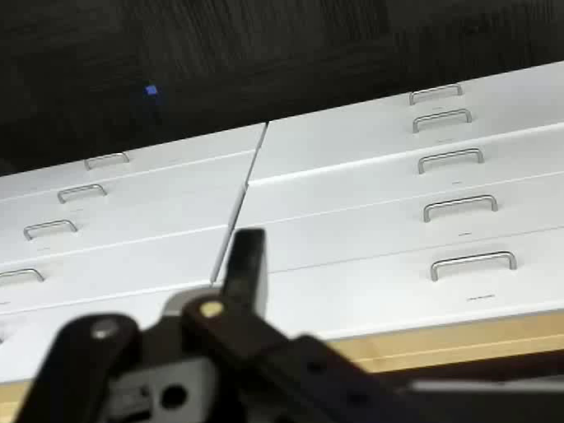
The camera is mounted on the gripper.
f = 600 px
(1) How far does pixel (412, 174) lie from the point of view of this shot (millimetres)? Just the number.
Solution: 1047
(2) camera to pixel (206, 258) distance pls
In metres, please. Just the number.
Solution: 1.003
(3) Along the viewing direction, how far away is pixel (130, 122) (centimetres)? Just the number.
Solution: 161.6
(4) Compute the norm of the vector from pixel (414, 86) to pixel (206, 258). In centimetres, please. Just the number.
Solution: 74.1
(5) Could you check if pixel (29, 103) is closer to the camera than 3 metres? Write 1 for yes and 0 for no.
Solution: 1
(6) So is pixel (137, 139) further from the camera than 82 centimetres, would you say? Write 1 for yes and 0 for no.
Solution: 1
